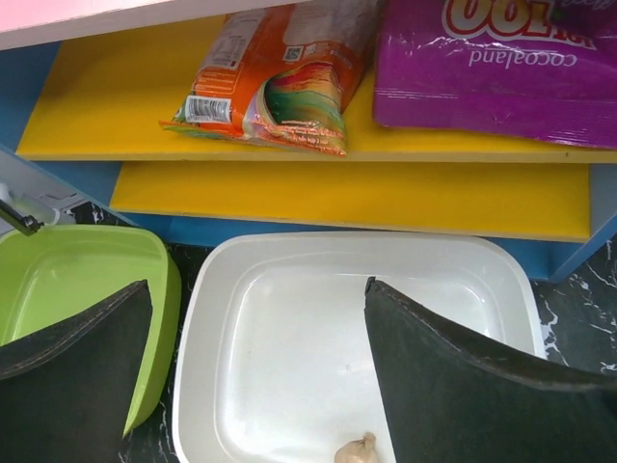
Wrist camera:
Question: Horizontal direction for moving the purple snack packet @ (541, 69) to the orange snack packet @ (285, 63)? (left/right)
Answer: left

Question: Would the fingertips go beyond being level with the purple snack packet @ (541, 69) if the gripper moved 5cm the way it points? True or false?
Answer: false

